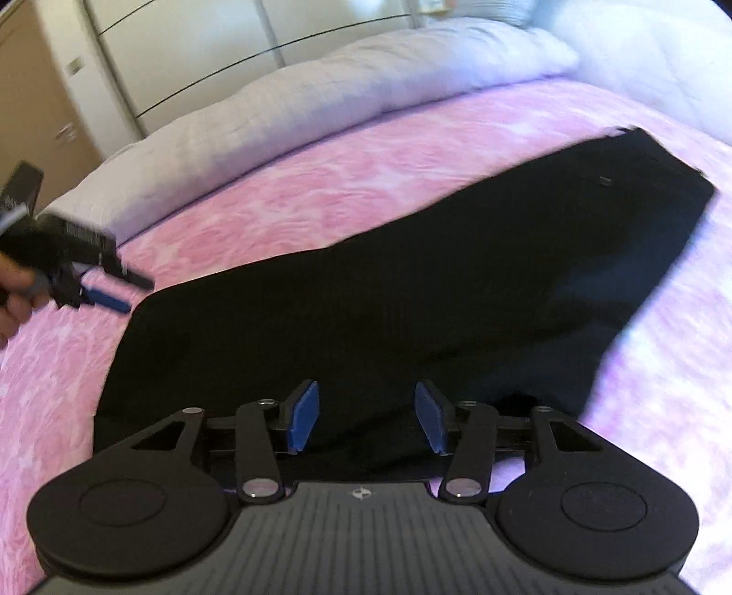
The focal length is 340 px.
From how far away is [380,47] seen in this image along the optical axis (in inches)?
23.84

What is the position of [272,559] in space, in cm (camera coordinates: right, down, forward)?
(-1.3, 3.7, 3.7)

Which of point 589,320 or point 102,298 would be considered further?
point 102,298

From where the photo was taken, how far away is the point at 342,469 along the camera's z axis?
6.52 inches

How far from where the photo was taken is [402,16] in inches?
53.56

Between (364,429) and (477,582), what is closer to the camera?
(477,582)

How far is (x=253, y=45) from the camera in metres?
1.33

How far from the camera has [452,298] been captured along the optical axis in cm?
23.9

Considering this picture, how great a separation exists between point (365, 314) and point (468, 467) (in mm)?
196

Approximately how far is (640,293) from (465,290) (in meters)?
0.15

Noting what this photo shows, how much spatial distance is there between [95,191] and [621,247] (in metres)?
0.96

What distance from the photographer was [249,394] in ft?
0.71

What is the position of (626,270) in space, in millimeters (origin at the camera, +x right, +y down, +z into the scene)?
(201, -25, 199)

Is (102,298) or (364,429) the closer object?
(364,429)

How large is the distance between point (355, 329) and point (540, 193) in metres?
0.21

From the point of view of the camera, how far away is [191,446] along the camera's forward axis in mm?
67

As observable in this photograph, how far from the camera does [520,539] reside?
3.9 cm

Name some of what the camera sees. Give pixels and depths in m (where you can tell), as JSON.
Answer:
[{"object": "garment", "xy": [389, 283], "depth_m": 0.268}, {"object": "pink blanket", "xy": [320, 183], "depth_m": 0.468}, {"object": "pale wardrobe", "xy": [183, 46], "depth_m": 1.189}, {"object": "brown cabinet", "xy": [28, 91]}]
